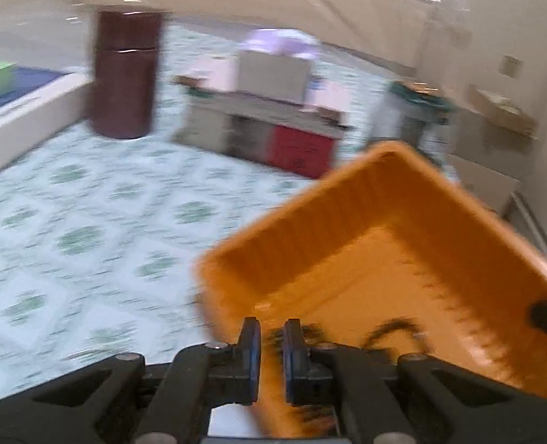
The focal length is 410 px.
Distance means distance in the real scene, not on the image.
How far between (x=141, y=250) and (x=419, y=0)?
1519 mm

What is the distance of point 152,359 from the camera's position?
0.279 m

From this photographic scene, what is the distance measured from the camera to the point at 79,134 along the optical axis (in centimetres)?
53.7

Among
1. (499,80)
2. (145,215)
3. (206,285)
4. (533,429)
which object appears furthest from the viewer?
(499,80)

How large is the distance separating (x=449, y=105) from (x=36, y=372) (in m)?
0.529

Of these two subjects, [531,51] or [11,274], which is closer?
[11,274]

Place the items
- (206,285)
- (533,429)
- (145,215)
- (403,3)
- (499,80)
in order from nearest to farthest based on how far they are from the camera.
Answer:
(533,429) < (206,285) < (145,215) < (403,3) < (499,80)

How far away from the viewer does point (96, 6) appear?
1560mm

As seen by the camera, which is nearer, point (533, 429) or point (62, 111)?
point (533, 429)

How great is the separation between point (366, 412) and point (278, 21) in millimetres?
1663

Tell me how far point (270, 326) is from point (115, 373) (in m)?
0.258

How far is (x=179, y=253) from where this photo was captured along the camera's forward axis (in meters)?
0.382

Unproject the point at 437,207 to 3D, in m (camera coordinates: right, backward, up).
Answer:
(0.130, -0.306, 0.012)

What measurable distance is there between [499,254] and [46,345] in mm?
338

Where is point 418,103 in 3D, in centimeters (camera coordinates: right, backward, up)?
(18.0, -47.2, 14.9)

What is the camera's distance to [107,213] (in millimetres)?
408

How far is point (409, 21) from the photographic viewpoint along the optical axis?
141.5cm

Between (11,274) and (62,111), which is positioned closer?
(11,274)

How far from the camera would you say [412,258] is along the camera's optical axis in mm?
333

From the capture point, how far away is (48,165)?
45.9 centimetres

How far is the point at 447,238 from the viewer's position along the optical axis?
0.304 m

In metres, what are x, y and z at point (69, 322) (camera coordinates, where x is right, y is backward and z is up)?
(-0.162, -0.287, -0.079)

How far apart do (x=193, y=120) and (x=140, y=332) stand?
1.108 ft
